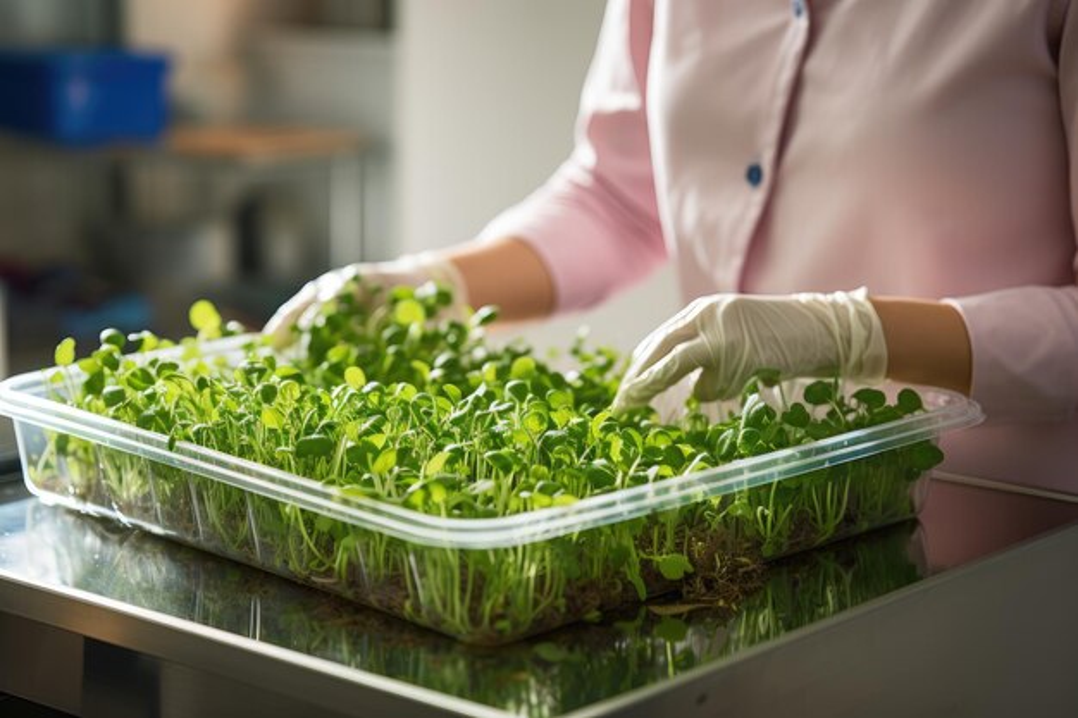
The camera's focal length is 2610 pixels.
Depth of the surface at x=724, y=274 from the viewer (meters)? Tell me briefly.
Its depth is about 2.11 meters.
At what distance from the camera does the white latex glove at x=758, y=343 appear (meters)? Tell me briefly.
1.75 meters or so.
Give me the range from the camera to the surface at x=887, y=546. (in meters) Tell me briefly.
The depth is 1.70 meters.
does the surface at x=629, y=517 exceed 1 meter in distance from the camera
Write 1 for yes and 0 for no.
1
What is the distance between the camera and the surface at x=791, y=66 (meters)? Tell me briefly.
Estimated at 2.00 meters.
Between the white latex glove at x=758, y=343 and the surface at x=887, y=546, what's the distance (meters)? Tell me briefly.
0.16 meters
